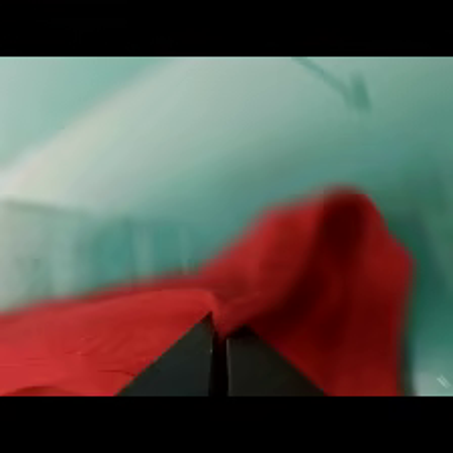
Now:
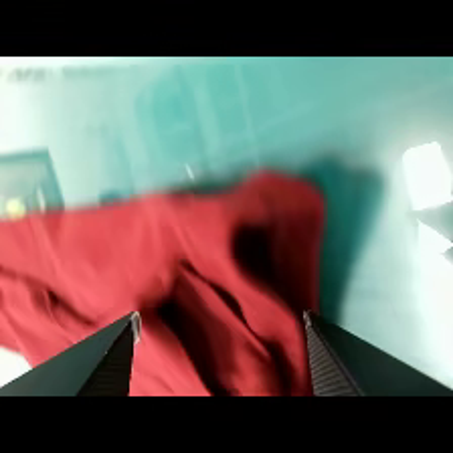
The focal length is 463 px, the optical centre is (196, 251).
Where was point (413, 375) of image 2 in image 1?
on the gripper
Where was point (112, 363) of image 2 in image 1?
on the gripper
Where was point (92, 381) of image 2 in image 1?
on the gripper
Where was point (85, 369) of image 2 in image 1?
on the gripper
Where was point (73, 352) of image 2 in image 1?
on the gripper
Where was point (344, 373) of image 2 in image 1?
on the gripper
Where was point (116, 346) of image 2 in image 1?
on the gripper
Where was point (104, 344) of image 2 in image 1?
on the gripper
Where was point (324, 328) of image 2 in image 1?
on the gripper
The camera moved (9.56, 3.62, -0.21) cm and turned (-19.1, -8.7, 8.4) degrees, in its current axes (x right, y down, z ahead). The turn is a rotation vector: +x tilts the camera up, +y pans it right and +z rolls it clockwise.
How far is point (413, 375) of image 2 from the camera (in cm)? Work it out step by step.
Match in image 1: it moves with the camera, so can't triangulate
Estimated depth ~ 11.4 cm
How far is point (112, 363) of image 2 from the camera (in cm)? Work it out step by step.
Match in image 1: it moves with the camera, so can't triangulate
Estimated depth ~ 13.8 cm
